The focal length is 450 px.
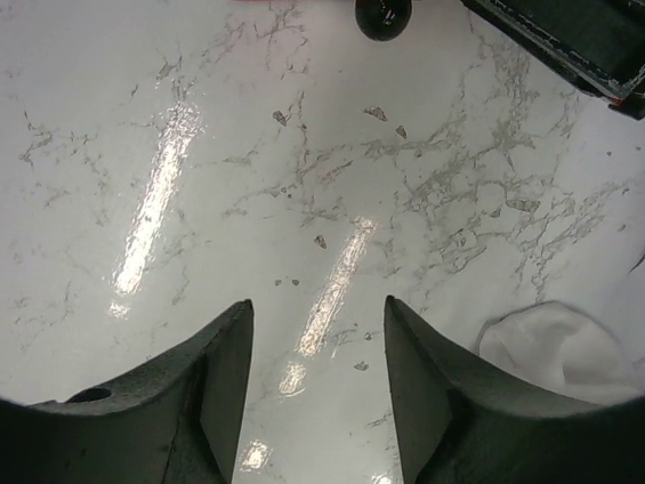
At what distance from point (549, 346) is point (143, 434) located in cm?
33.7

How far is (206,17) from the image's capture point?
26.3cm

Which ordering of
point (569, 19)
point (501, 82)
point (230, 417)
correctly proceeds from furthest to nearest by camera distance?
1. point (501, 82)
2. point (569, 19)
3. point (230, 417)

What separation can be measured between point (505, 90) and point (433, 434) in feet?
0.897

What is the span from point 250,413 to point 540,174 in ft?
0.907

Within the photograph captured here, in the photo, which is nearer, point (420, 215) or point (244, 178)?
point (244, 178)

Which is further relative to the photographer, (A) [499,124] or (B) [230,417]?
(A) [499,124]

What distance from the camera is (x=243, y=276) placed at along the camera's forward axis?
1.009 ft

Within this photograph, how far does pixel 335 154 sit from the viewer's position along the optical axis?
0.965 ft

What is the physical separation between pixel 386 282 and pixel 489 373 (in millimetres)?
237

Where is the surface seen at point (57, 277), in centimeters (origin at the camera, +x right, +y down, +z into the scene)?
(-17.4, 2.4, 29.0)

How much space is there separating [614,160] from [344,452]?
30.3 cm

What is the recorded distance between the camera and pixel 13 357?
30.0 centimetres

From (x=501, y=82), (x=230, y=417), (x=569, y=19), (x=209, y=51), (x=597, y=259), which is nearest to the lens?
(x=230, y=417)

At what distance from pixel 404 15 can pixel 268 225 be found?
0.150 m

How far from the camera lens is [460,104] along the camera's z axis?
29.7 centimetres

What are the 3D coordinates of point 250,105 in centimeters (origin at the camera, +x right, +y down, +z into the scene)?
(-4.5, -8.4, 27.9)

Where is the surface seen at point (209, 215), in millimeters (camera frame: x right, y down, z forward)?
(-74, -17, 293)

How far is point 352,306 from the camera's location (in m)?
0.324

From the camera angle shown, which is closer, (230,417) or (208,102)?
(230,417)

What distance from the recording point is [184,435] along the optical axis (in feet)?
0.246

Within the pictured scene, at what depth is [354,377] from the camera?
1.117 feet

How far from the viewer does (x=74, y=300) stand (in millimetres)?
296
